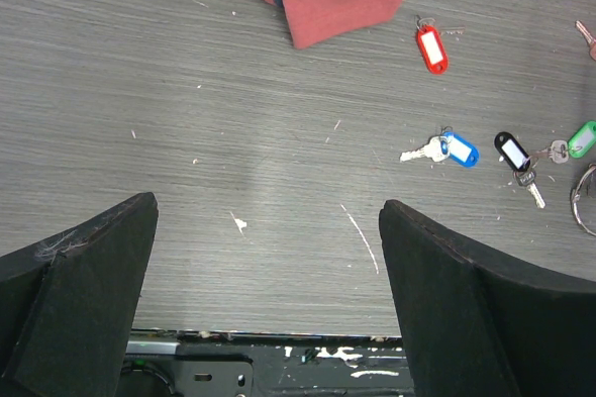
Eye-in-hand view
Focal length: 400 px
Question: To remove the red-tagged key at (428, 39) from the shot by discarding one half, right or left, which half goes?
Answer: right

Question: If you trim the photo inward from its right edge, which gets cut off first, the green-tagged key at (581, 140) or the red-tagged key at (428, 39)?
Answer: the green-tagged key

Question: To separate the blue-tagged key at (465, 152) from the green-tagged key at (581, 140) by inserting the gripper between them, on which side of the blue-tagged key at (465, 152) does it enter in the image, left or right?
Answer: right

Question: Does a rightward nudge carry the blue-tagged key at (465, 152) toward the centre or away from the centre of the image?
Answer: away from the centre

